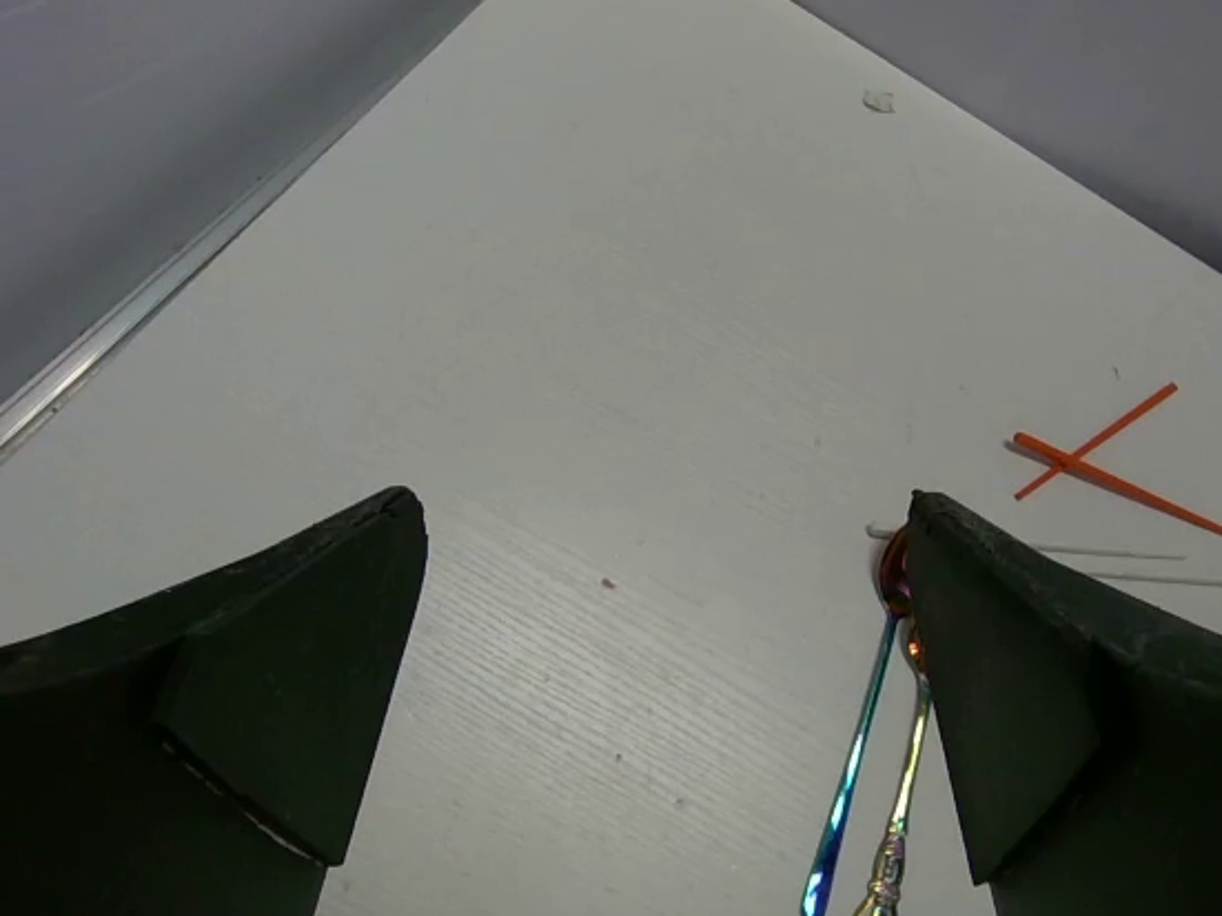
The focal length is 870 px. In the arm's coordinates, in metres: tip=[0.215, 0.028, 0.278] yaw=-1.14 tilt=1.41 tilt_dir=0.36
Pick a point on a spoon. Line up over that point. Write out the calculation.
Spoon: at (821, 892)
Spot straight below the gripper: (456, 743)
Gap right in the image ≈ 0.171 m
Gap up in the image ≈ -0.057 m
Image right, in the arm's axes = (cos(yaw), sin(yaw)) = (cos(-1.14), sin(-1.14)) = (0.418, -0.909)
Image up, in the arm's axes = (-sin(yaw), cos(yaw)) = (0.909, 0.418)
Move = gap right · image right + gap up · image up = 0.171 · (0.418, -0.909) + (-0.057) · (0.909, 0.418) = (0.020, -0.179) m
Goal = tip + move = (0.215, 0.028) + (0.020, -0.179) = (0.235, -0.151) m
Length of the move = √(0.020² + (-0.179)²) = 0.180 m
Lined up already (within 0.02 m)? 0.180 ≥ 0.02, so no
